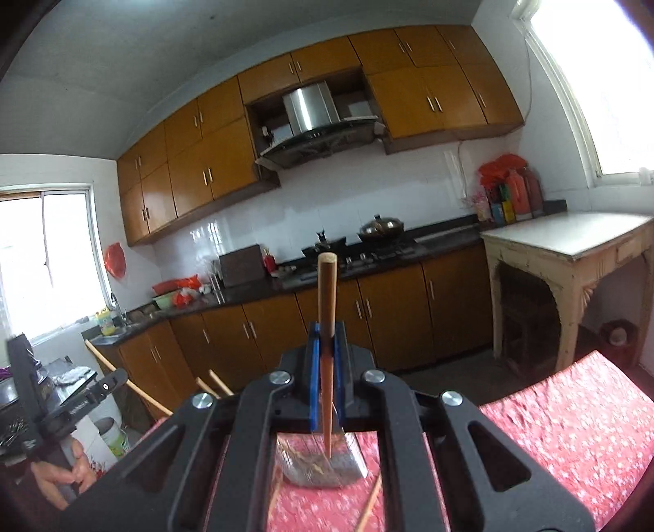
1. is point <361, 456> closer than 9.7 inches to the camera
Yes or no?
No.
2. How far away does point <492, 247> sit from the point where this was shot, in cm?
108.3
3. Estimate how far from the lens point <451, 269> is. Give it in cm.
127.9
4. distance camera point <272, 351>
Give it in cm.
156.1
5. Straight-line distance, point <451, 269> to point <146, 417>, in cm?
222.0
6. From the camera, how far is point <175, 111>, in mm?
1599
